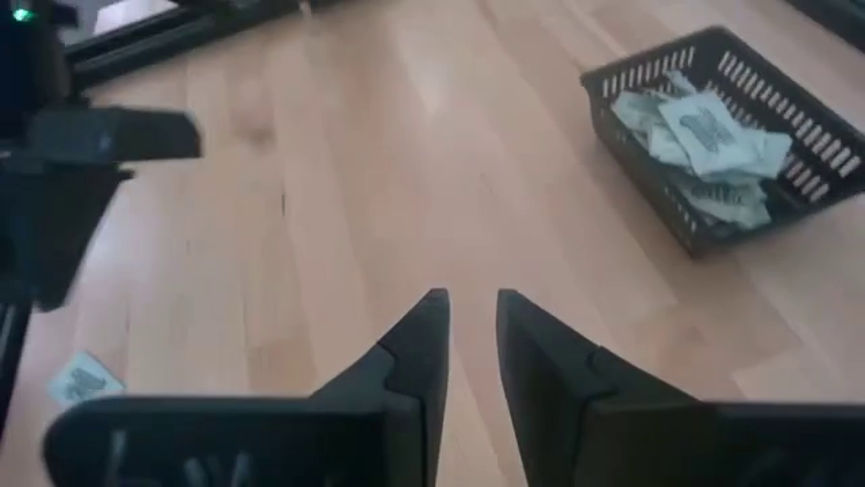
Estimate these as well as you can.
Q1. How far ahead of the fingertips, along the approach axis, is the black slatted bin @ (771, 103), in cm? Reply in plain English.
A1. 21.3 centimetres ahead.

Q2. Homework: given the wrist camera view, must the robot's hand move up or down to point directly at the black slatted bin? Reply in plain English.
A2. The gripper should go up.

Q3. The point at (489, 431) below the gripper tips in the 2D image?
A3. Yes.

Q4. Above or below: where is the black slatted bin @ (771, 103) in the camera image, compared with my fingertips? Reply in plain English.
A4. In the camera image, the black slatted bin @ (771, 103) is above the fingertips.

